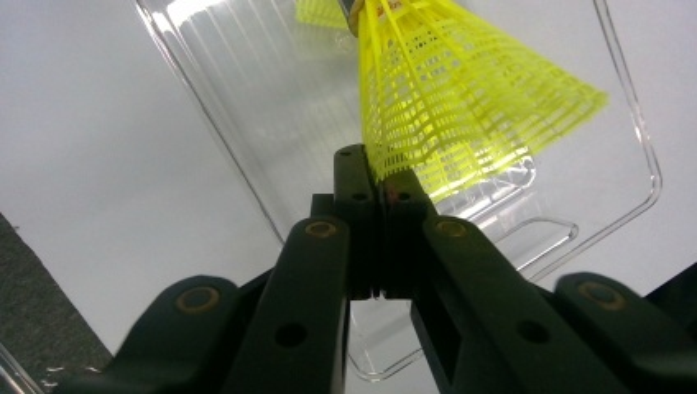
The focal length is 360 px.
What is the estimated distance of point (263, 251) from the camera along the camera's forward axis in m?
0.20

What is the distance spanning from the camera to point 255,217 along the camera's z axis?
196mm

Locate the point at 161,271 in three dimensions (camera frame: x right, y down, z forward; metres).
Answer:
(-0.100, 0.040, 0.190)

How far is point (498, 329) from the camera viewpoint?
5.3 cm

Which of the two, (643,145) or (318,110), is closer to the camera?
(318,110)

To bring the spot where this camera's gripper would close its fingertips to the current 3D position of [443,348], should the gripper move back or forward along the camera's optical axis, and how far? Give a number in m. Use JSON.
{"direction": "back", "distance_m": 0.033}

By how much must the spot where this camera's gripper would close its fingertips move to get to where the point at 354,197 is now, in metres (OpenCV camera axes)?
(-0.003, 0.005, -0.017)

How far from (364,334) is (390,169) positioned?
0.500ft

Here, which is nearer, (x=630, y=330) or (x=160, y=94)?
(x=630, y=330)

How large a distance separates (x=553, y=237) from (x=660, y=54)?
0.466 feet

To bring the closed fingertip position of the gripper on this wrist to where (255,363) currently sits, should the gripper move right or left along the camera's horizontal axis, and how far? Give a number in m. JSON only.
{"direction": "left", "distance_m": 0.017}

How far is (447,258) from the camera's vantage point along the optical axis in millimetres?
70

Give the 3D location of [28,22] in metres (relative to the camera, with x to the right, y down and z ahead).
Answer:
(-0.146, -0.080, 0.163)

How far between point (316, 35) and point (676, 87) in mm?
250

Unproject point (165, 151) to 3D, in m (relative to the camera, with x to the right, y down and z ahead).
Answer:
(-0.094, -0.023, 0.182)

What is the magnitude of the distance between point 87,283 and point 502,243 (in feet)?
0.79

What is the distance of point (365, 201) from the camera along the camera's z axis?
87mm

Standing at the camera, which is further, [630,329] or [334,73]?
[334,73]

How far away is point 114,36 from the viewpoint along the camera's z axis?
170 mm

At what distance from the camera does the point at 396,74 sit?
0.10 meters

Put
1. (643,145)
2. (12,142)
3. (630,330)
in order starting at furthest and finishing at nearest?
(643,145) > (12,142) > (630,330)

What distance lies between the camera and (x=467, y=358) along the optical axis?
0.06m

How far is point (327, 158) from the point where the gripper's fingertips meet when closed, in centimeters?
9.6

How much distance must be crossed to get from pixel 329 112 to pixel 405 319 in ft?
0.44

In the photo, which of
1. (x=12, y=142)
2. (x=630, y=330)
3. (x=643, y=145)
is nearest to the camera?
(x=630, y=330)

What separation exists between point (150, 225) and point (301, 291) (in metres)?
0.16

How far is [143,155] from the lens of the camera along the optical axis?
18.0cm
